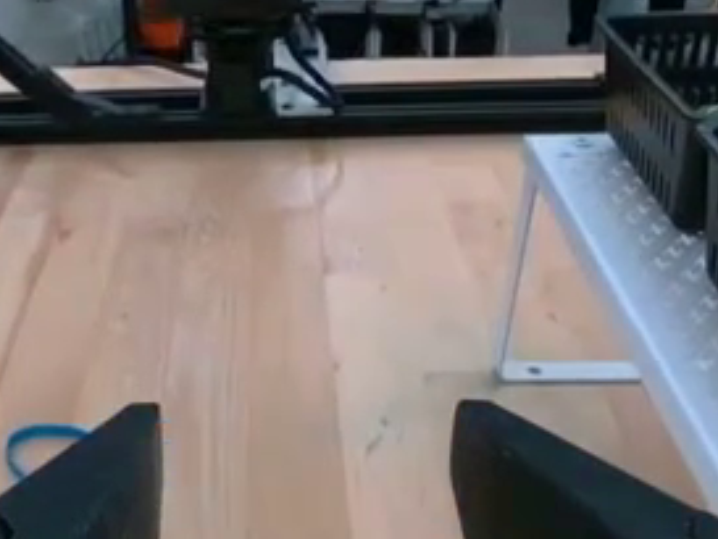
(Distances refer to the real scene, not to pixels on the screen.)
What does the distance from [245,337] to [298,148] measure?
0.886 ft

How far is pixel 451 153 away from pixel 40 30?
3046 mm

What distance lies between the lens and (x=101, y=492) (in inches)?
2.92

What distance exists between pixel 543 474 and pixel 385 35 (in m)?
2.574

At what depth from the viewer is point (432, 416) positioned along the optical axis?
17.99 inches

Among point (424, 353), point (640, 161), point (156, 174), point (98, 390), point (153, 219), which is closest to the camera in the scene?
point (640, 161)

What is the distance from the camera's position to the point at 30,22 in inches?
132.02

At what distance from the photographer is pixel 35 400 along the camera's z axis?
44.8 centimetres

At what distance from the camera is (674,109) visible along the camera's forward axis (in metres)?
0.323

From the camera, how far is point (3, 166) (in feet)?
2.257

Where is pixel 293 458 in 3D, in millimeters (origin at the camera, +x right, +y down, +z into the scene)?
(-34, 95, 426)

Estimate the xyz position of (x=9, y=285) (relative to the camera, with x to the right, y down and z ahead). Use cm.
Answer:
(-23.4, 1.0, 54.0)

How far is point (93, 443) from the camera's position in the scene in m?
0.088

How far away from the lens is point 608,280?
32.1cm

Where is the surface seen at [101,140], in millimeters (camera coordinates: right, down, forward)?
(-228, -114, 728)

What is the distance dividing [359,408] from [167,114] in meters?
0.381

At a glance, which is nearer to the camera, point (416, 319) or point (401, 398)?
point (401, 398)

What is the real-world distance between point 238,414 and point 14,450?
11.8cm

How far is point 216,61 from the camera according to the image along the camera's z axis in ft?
2.339

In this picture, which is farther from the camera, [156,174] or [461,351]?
[156,174]

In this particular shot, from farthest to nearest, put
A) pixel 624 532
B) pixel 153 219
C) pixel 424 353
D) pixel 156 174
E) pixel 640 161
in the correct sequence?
pixel 156 174, pixel 153 219, pixel 424 353, pixel 640 161, pixel 624 532

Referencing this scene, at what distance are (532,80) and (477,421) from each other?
757mm

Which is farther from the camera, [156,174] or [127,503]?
[156,174]
